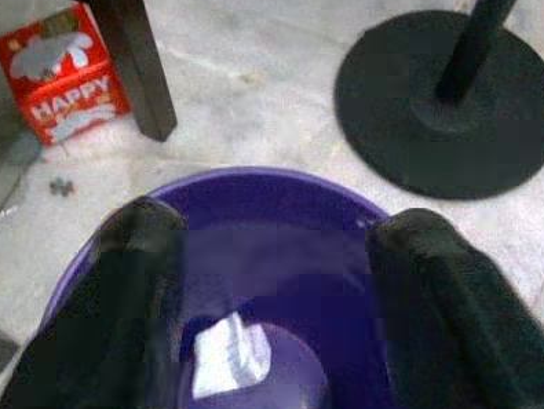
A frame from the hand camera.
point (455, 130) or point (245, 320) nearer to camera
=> point (245, 320)
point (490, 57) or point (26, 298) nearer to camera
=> point (26, 298)
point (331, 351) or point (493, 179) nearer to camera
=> point (331, 351)
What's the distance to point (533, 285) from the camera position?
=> 683 mm
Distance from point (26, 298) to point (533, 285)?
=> 617 mm
